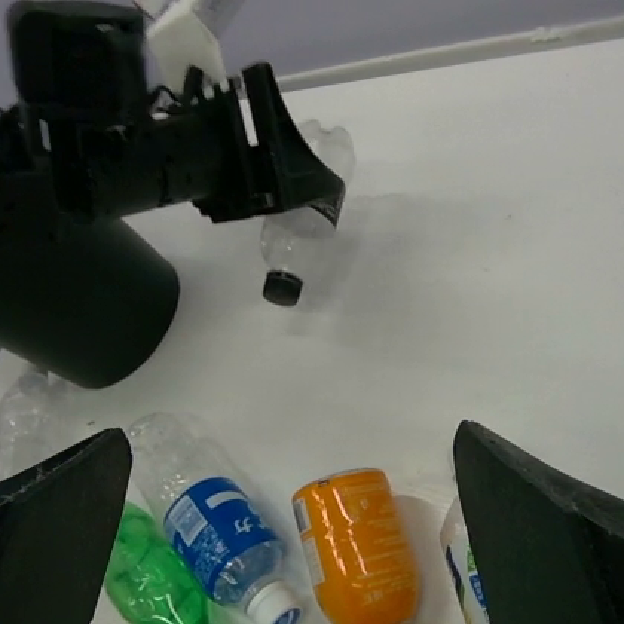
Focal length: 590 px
Suppose the blue label seen at [211, 526] and the orange bottle seen at [360, 557] swapped positions. From the camera's view, which side of the blue label seen at [211, 526] would the orange bottle seen at [360, 557] sit on, right or left?
a: left
b: right
Answer:
a
When listing objects in order starting from the image's left edge, does the green bottle seen at [152, 587] come before or after the gripper?
a: after
b: before
Answer:
b
If y counts upward from the bottom of the image, does min(y of the green bottle seen at [152, 587], y of the black cap seen at [281, 288]) equal the y of the green bottle seen at [152, 587]?
a: yes
b: no
Answer:
a
To help a person at the camera spot the blue label seen at [211, 526], should I tell them it's left or right of the orange bottle seen at [360, 557]?
a: right
b: left
Answer:
b
Reading the image line by line, starting at the top like a page of text, which of the blue label seen at [211, 526] or the black cap seen at [281, 288] comes later?
a: the black cap
b: the blue label
Answer:
b
If I poke the left side of the green bottle seen at [152, 587], as seen in the image, does it move closer to the black cap seen at [281, 288]?
a: no
b: yes
Answer:
b
